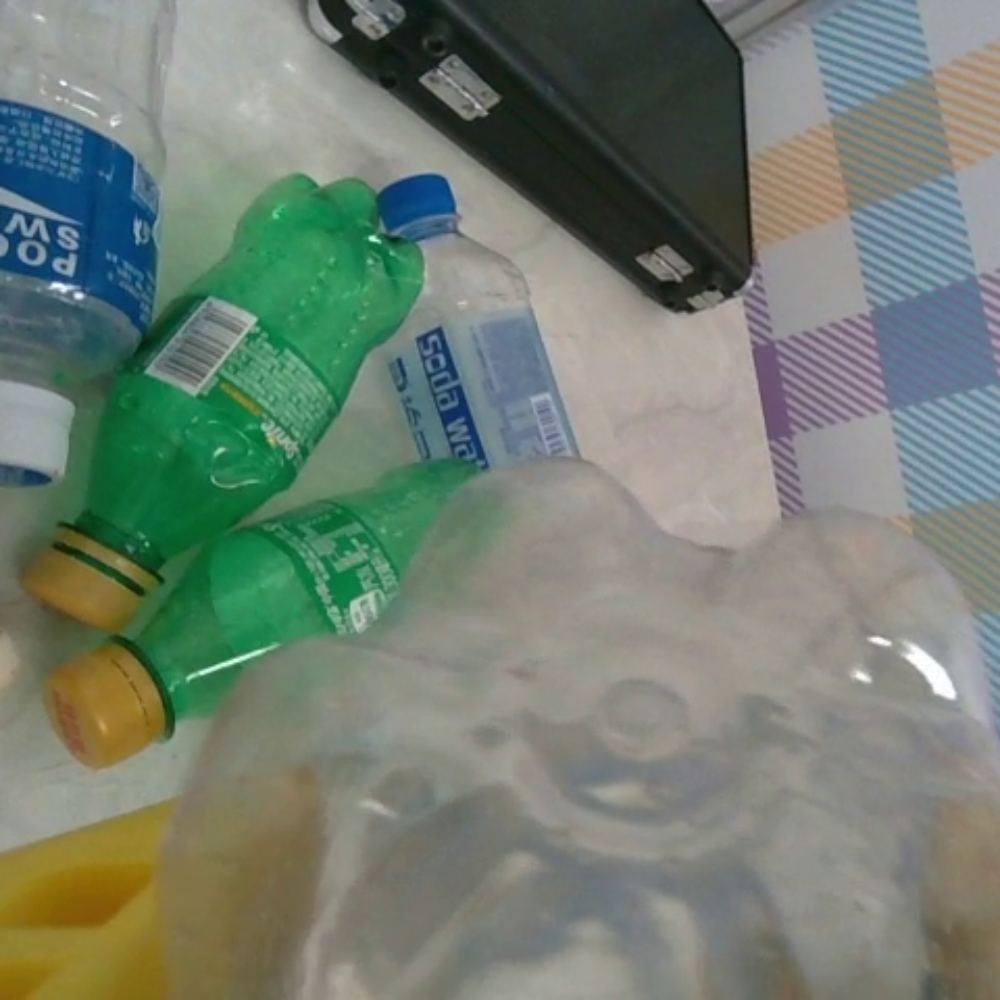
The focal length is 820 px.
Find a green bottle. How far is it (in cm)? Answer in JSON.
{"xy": [221, 407], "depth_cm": 23.4}
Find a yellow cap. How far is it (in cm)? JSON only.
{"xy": [105, 703], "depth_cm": 20.6}
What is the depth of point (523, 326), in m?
0.34
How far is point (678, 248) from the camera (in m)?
0.49
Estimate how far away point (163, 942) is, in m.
0.06
